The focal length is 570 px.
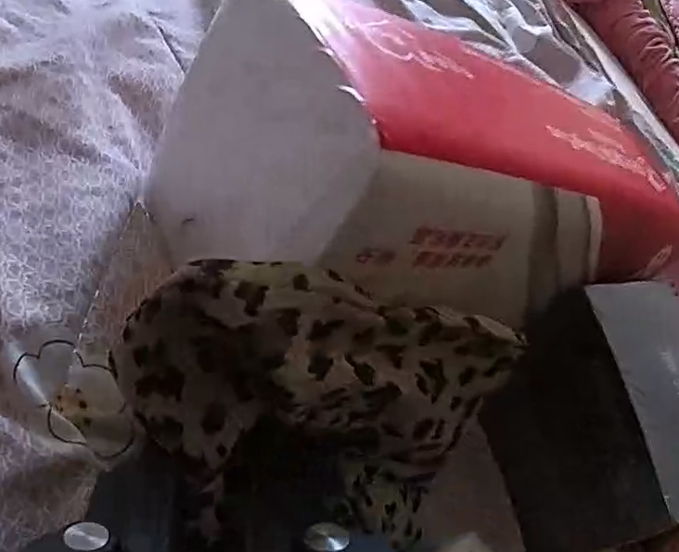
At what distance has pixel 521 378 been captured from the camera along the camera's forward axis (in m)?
0.171

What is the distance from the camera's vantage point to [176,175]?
144 mm

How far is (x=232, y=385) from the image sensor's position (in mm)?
97

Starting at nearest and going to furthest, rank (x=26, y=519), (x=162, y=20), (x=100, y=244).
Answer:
(x=26, y=519) → (x=100, y=244) → (x=162, y=20)

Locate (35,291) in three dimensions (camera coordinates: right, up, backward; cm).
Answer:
(-6.8, -0.4, -11.5)

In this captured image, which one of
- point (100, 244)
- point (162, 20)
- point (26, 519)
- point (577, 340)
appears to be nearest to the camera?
point (26, 519)

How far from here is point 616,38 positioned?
928mm

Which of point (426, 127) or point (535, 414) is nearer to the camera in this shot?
point (426, 127)

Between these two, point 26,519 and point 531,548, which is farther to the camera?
point 531,548

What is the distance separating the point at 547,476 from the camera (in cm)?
16.1

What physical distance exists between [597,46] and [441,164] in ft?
3.160

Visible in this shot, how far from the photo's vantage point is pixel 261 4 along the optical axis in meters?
0.114

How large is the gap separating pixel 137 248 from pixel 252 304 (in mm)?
64

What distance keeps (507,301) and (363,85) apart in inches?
2.72

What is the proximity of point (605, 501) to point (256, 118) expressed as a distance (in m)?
0.138

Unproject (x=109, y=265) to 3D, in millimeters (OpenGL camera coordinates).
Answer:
(-56, 3, -133)

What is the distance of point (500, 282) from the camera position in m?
0.131

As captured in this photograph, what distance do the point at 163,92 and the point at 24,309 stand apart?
0.360 ft

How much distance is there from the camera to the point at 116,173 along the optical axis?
0.500ft

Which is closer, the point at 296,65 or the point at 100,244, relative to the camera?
the point at 296,65

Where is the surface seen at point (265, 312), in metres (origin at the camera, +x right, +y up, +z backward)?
(-0.012, -0.006, -0.093)

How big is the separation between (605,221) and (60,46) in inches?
7.13

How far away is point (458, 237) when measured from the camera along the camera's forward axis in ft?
0.367
